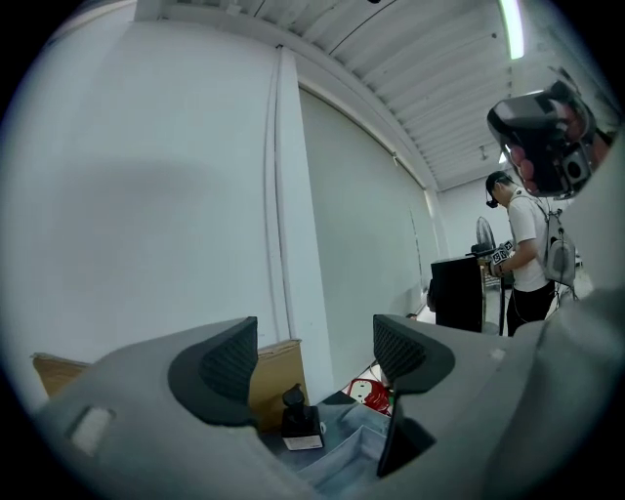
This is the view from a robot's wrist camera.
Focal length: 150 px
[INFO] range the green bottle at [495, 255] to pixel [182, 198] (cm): not in frame
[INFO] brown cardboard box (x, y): [271, 371]
